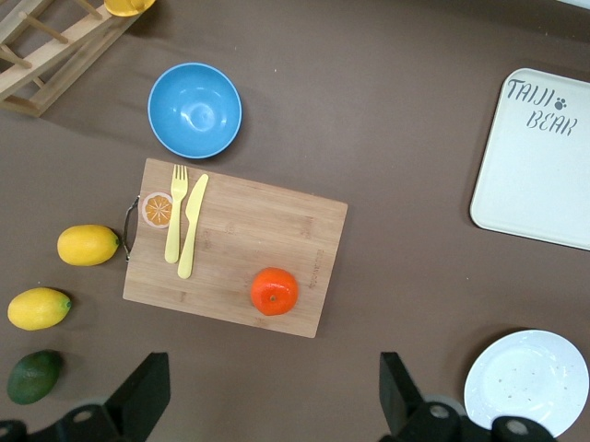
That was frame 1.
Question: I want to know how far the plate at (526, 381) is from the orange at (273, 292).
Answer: 0.502 meters.

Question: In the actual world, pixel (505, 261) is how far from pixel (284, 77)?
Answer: 0.490 meters.

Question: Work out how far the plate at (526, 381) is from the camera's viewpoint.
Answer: 0.647 meters.

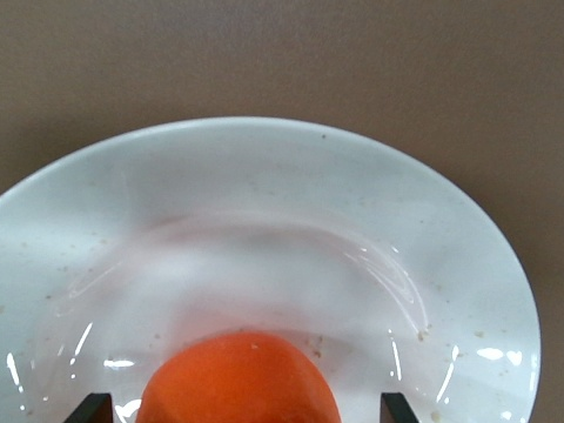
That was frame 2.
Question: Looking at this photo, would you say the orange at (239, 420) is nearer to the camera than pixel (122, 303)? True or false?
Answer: True.

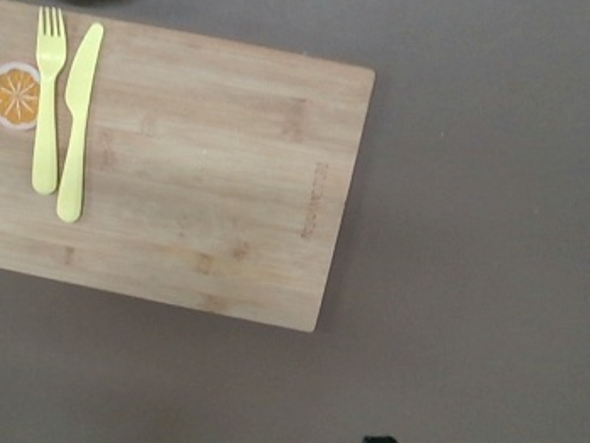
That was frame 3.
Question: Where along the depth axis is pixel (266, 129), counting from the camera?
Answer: 0.556 meters.

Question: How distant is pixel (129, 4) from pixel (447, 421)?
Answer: 0.479 meters.

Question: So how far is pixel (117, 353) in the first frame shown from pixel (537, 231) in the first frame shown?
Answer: 0.754 meters.

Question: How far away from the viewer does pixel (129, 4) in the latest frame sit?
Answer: 0.535 meters.

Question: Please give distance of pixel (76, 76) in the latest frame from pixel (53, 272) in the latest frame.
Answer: 0.181 meters.

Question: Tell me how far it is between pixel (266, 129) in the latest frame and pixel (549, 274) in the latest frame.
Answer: 0.284 meters.

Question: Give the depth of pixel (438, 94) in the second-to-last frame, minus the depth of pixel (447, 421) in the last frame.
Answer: -0.480 meters.

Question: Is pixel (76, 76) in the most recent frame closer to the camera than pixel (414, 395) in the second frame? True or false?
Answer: False.

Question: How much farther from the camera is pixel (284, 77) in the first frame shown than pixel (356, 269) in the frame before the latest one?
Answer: 0.389 meters.

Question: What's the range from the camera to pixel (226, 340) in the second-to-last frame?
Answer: 0.159 meters.

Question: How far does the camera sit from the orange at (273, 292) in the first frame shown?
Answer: 0.539 meters.

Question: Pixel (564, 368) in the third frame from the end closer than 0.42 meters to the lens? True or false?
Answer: False.

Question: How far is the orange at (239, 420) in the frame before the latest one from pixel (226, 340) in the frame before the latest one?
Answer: 0.031 meters.

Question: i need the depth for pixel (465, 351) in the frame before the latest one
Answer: 0.179 meters.

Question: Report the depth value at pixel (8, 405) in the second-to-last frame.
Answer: 0.162 meters.

